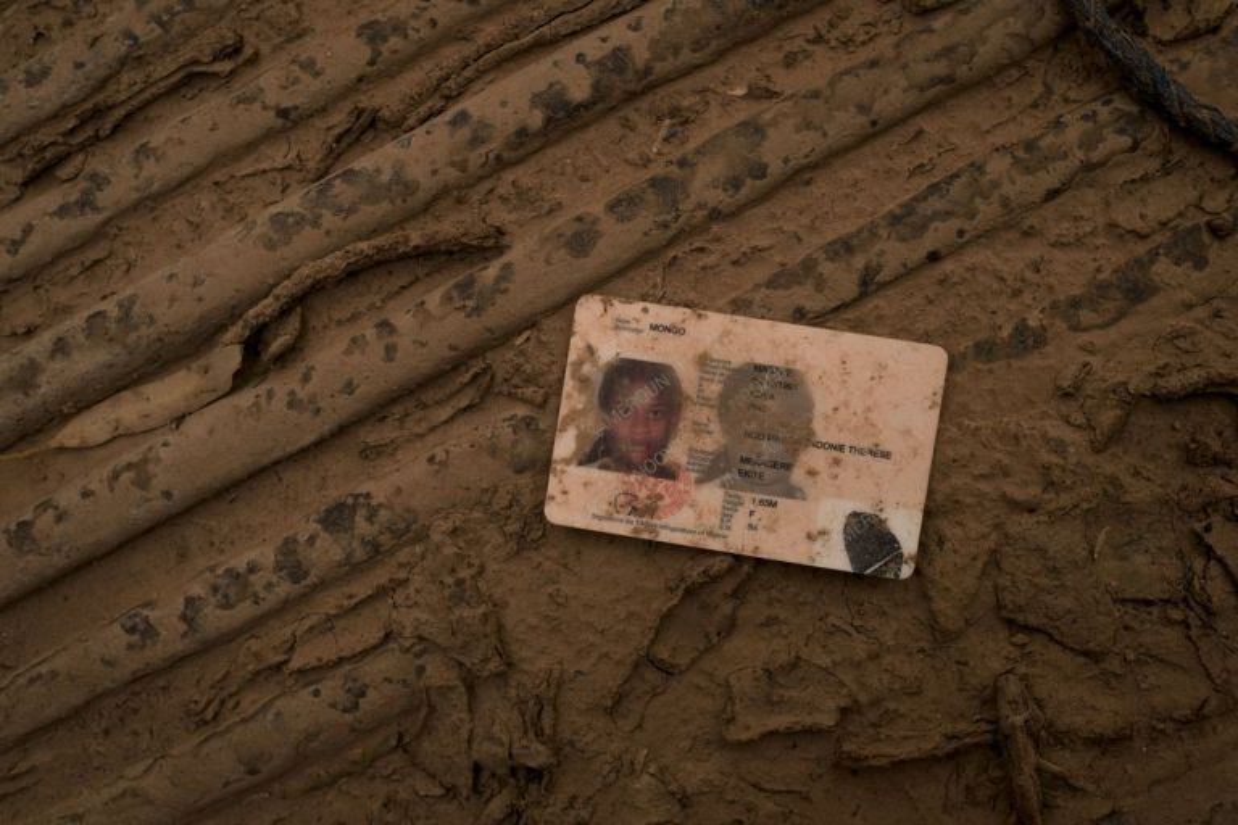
Along its longest axis, the laminated id card measures 0.086 metres.
The laminated id card appears at a camera distance of 0.293 metres.
